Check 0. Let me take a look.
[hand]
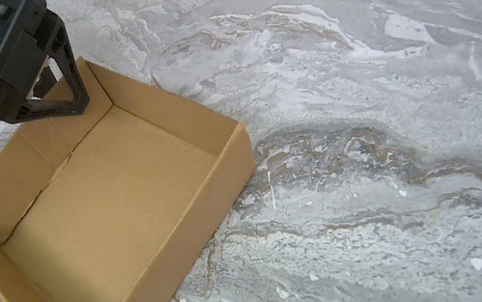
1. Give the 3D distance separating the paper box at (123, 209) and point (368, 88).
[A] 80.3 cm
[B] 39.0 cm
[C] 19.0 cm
C
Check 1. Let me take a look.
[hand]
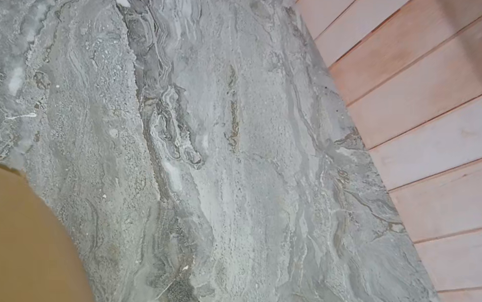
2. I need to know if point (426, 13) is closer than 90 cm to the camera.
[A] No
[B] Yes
B
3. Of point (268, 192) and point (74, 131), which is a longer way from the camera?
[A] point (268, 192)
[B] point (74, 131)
A
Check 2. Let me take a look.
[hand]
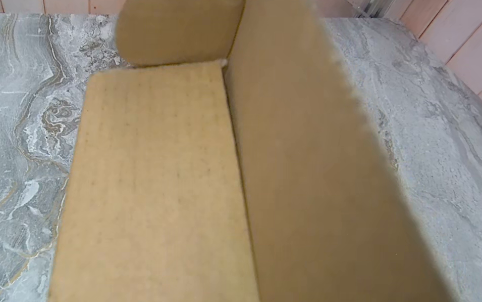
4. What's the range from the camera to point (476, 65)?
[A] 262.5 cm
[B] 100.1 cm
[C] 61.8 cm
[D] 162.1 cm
C
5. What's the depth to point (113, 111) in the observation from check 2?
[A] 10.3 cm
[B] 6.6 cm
A
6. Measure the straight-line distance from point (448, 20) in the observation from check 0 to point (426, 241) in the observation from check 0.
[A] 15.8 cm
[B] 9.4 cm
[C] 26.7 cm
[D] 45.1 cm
A
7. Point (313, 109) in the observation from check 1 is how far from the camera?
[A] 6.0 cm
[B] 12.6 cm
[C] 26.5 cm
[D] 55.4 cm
D
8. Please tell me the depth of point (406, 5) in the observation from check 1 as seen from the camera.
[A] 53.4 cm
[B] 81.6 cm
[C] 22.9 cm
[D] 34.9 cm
A
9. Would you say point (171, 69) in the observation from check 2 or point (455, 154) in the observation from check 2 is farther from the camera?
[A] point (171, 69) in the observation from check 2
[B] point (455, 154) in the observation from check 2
B
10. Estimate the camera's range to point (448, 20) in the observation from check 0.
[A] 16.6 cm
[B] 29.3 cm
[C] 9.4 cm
B
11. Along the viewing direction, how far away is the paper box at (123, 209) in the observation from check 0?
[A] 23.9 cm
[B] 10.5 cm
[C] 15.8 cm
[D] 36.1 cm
A
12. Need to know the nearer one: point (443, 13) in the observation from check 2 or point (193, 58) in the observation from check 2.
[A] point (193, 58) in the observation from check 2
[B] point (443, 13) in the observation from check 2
A
